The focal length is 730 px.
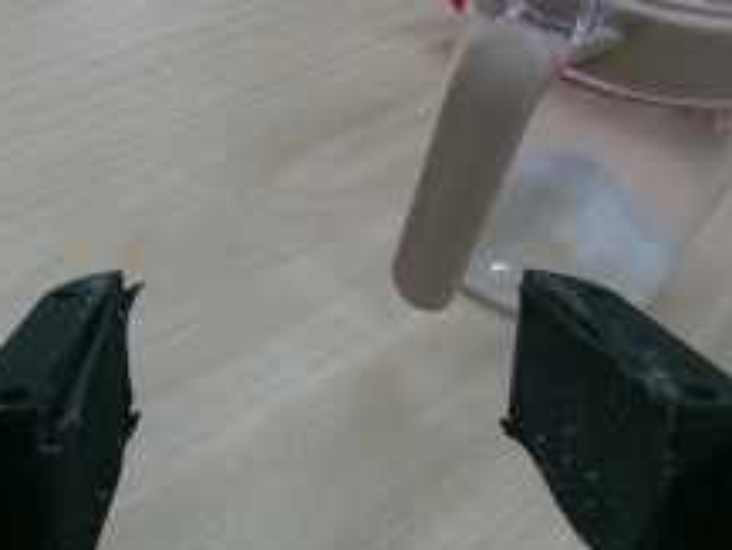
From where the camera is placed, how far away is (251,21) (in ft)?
1.03

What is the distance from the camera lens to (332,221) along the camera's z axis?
9.15 inches

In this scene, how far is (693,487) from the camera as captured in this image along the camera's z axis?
7.5cm

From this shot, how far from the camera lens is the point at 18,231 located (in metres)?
0.21

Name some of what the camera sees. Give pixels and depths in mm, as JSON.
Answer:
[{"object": "jar", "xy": [629, 119], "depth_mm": 167}]

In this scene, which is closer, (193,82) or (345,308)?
(345,308)

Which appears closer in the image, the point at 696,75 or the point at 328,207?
the point at 696,75

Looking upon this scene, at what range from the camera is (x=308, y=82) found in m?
0.29

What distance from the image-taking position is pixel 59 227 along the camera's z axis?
0.21 metres

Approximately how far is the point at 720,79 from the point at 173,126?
171mm

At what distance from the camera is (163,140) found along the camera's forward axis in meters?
0.25

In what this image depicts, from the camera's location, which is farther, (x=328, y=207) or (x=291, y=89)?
(x=291, y=89)

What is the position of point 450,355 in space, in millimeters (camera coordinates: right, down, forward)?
(22, 22, 201)

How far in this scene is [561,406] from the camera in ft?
0.31

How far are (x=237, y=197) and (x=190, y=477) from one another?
0.10m

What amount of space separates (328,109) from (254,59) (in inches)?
1.76

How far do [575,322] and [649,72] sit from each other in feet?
0.28

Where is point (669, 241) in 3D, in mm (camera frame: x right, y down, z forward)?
(77, -9, 200)
